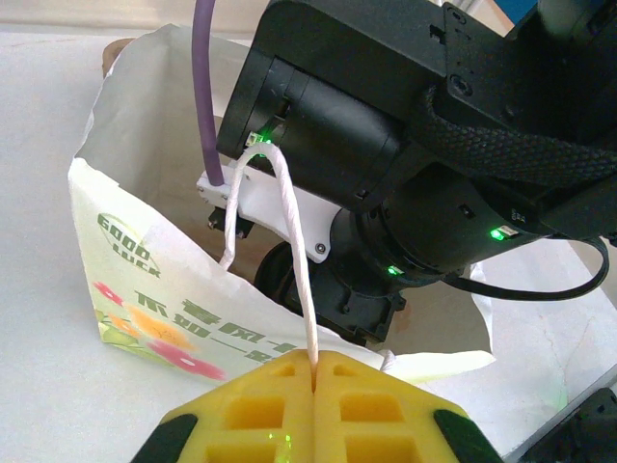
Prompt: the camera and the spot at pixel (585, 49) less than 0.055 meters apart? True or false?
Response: False

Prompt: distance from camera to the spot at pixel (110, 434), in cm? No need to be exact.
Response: I'd estimate 32 centimeters.

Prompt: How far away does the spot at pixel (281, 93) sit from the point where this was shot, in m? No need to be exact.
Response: Around 0.11 meters.

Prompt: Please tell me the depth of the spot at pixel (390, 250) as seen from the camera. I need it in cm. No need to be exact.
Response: I'd say 17 centimeters.

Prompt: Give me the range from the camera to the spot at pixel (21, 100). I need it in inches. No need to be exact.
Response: It's 17 inches away.

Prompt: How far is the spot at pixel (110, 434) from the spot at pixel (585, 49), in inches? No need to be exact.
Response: That's roughly 16 inches.

